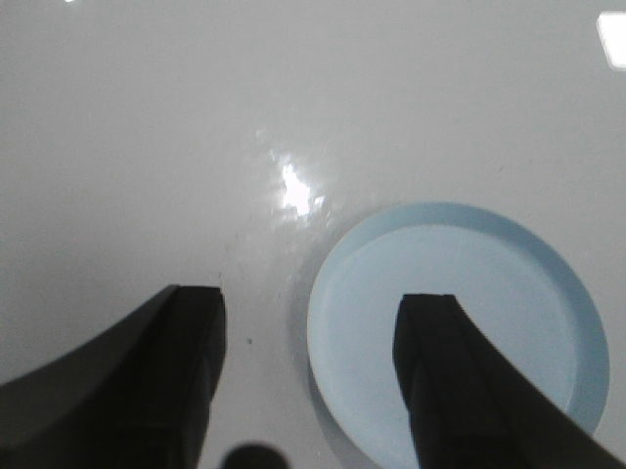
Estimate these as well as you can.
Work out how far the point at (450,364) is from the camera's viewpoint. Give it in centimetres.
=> 8.7cm
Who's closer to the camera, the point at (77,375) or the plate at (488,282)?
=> the point at (77,375)
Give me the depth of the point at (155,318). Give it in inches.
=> 3.7in
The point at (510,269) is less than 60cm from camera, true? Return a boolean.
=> true
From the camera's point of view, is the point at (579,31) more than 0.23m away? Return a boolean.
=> true
